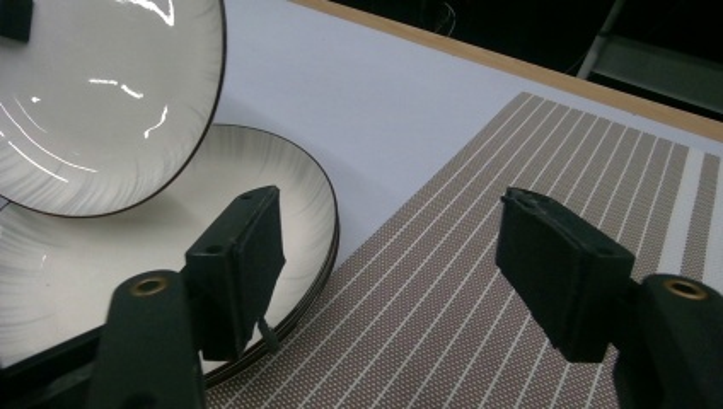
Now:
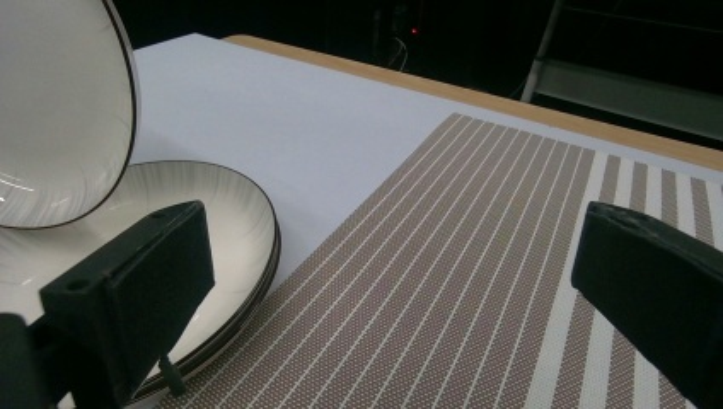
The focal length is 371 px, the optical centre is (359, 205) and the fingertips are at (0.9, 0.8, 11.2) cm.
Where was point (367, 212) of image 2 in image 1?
[429, 195]
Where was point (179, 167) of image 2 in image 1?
[229, 132]
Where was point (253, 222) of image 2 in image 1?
[307, 199]
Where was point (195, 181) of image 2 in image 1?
[244, 147]
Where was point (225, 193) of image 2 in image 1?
[277, 164]
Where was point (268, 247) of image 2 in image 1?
[329, 230]
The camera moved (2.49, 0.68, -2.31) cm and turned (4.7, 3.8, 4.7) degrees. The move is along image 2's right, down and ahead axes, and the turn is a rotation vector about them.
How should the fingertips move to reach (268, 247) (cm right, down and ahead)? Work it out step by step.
Match in image 1: (329, 230)
Lens distortion: small
With the camera's turn undone = (329, 230) rotated by (-4.7, -3.8, -4.7) degrees = (307, 265)
Disparity in x = 307 − 268 = 39 px
Pixels from centre = 307 − 359 = -52 px
Depth = (focal length × move right − pixels from centre × move ahead) / disparity = (371 × 2.49 − (-52) × (-2.31)) / 39 = (923.79 − 120.12) / 39 = 803.67 / 39 = 20.6 cm
Right of the camera = (x − centre x) × depth / focal length = (268 − 359) × 20.6 / 371 = -5.1 cm
Down from the camera = (y − centre y) × depth / focal length = (247 − 205) × 20.6 / 371 = 2.3 cm
From the fingertips = (right, down, depth) − fingertips = (-5.1, 2.3, 20.6) − (0.9, 0.8, 11.2) = (-6.0, 1.5, 9.4) cm
Between the fingers? no
